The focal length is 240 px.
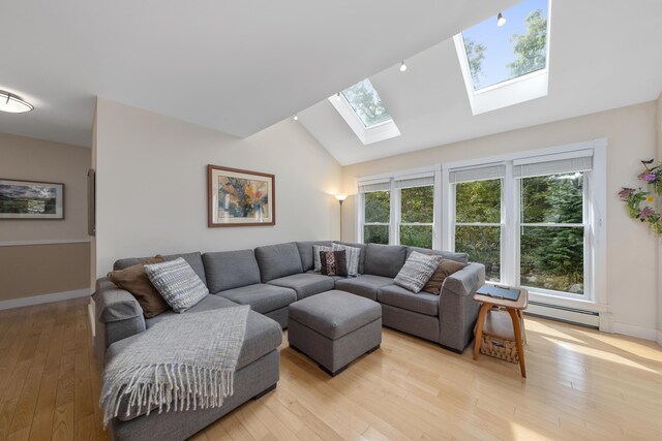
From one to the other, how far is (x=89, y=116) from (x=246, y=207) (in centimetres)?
195

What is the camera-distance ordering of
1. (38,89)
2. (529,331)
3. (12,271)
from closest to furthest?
(38,89), (529,331), (12,271)

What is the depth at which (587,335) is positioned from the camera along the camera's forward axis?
251 cm

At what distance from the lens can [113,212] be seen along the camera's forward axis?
7.82 feet

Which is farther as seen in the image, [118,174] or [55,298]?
[55,298]

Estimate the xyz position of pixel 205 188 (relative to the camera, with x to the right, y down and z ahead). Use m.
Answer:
(-1.58, -0.40, 3.04)

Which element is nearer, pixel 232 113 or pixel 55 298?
pixel 232 113

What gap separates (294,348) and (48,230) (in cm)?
414

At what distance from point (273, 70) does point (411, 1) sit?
109 centimetres

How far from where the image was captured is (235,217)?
10.9 ft

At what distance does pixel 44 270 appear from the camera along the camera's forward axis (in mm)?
3506

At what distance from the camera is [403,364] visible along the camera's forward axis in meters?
2.06

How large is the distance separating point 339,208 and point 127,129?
3.47 m

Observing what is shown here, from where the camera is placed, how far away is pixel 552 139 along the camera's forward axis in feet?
9.32

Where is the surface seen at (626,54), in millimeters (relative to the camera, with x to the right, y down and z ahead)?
(2546, -1436, 2090)

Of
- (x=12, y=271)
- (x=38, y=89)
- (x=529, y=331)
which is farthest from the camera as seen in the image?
(x=12, y=271)

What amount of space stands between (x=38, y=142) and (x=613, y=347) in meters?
7.28

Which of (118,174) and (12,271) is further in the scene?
(12,271)

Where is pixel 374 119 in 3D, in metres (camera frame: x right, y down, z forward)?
(0.73, -1.67, 4.00)

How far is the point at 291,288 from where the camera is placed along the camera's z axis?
9.31ft

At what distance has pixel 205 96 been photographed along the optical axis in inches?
91.7

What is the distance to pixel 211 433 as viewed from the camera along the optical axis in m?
1.40

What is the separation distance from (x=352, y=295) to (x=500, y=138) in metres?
2.83
